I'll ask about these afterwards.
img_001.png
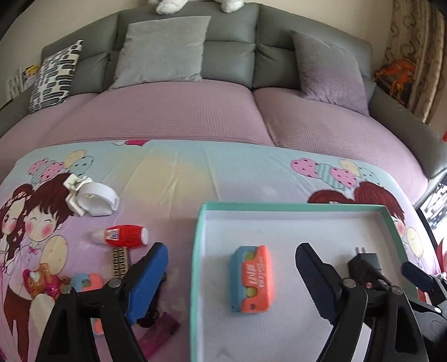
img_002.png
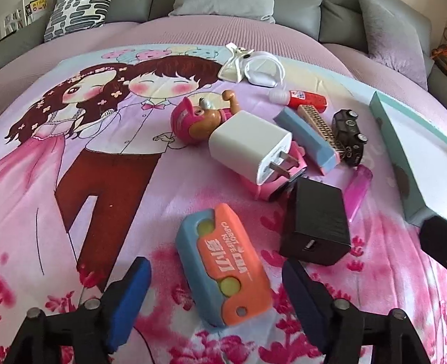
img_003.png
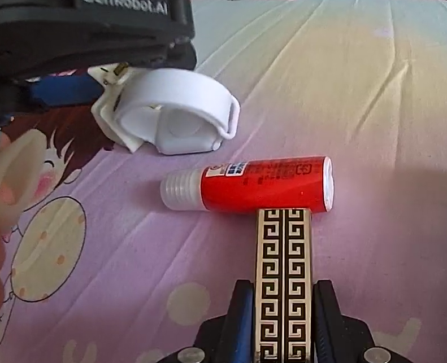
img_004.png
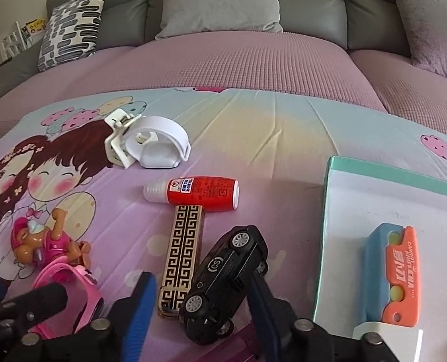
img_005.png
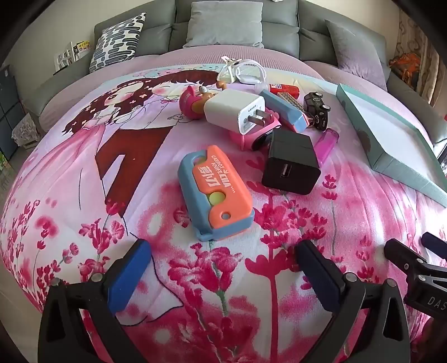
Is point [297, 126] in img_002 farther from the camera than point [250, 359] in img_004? yes
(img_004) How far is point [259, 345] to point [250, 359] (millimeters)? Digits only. 10
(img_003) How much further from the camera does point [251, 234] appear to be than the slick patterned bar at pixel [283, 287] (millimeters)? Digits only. 34
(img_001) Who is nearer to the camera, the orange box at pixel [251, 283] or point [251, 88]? orange box at pixel [251, 283]
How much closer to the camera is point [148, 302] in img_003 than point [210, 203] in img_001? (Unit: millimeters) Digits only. 66
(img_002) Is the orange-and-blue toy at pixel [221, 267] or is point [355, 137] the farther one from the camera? point [355, 137]
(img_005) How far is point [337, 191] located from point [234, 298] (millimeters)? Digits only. 124
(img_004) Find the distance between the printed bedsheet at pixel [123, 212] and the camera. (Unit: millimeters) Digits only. 191
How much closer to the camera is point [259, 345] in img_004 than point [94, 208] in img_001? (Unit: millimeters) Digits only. 104
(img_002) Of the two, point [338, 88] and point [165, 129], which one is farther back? point [338, 88]
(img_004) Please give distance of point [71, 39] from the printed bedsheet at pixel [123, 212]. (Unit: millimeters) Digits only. 1020
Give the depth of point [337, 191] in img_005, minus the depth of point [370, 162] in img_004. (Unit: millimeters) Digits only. -34
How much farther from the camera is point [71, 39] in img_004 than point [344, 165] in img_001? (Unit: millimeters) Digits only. 421
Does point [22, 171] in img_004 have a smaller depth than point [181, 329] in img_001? no
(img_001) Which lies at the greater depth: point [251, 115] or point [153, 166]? point [251, 115]
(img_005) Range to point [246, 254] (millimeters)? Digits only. 101
